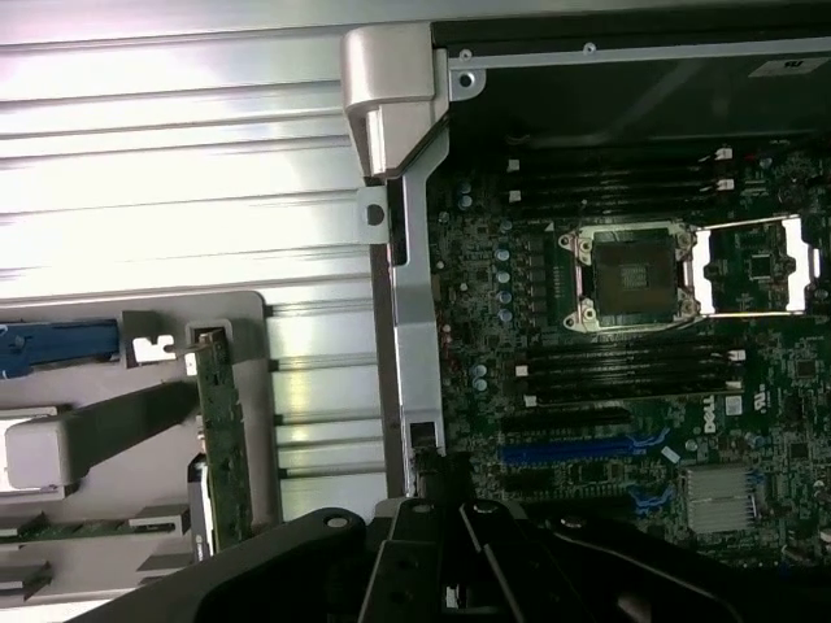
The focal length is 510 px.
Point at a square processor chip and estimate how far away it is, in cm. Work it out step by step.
Pixel: (636, 271)
Endpoints: (593, 279), (676, 275)
Size in the image = √((676 − 593)² + (279 − 275)²) = 83 px
Real size ≈ 5.9 cm
Distance = focal length × real size ÷ size in the image = 510 × 5.9 ÷ 83 = 36.3 cm
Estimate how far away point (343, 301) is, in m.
0.371
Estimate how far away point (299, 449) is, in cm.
37.4
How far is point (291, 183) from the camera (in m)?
0.368
